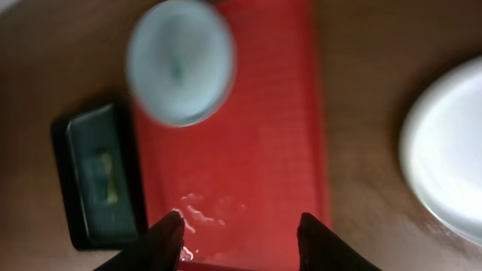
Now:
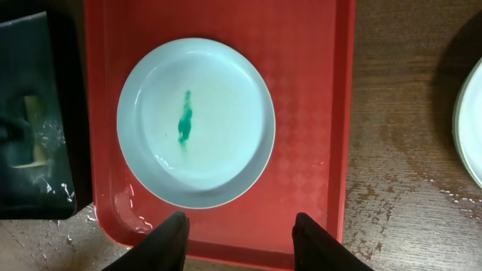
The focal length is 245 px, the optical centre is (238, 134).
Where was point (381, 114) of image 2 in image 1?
[353, 161]
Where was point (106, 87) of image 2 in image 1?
[152, 150]
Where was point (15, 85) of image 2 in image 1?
[95, 151]
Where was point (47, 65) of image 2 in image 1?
[113, 137]
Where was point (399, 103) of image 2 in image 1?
[366, 151]
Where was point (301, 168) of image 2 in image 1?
[295, 206]
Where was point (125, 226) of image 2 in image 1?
hidden
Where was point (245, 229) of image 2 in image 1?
[258, 256]
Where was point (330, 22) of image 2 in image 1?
[303, 92]
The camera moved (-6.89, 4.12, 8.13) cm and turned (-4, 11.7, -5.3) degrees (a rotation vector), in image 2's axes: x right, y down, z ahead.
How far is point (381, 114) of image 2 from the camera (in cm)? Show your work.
In image 1: (353, 161)
Lens distortion: small
Without the rotation = (353, 161) rotated by (4, -11.7, 5.3) degrees = (294, 150)
Shift in x = 294 - 381 = -87 px
Pixels from centre = 294 - 238 = 56 px
Depth = (focal length * move right - pixels from centre * move ahead) / shift = (245 * (-6.89) - 56 * 8.13) / (-87) = (-1688.05 - 455.28) / (-87) = -2143.33 / (-87) = 24.6 cm
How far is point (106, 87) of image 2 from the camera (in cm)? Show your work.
In image 1: (152, 150)
Lens distortion: small
Without the rotation = (152, 150) rotated by (4, -11.7, 5.3) degrees = (90, 122)
Shift in y = 122 - 87 = 35 px
Pixels from centre = 122 - 134 = -12 px
Depth = (focal length * move down - pixels from centre * move ahead) / shift = (245 * 4.12 - (-12) * 8.13) / 35 = (1009.4 - (-97.56)) / 35 = 1106.96 / 35 = 31.6 cm
